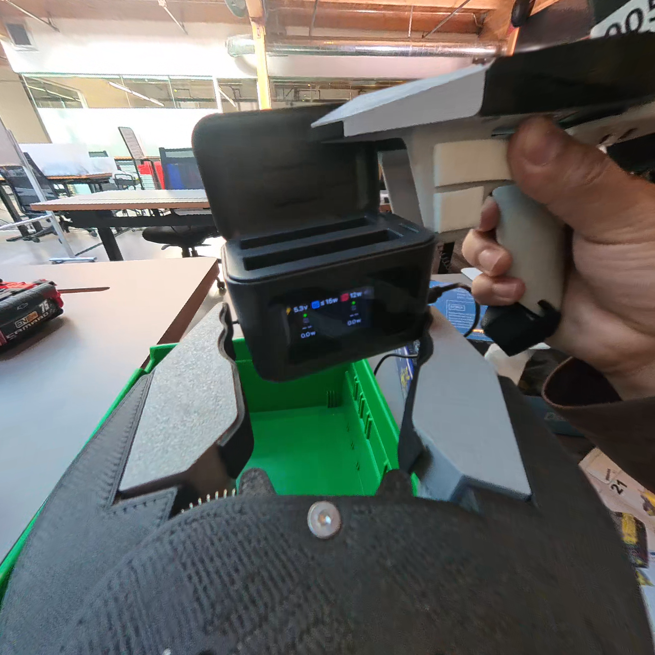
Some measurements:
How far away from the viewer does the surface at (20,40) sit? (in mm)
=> 4584
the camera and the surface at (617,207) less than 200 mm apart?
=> yes
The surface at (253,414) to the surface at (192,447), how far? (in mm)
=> 280
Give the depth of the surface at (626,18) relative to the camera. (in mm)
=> 125
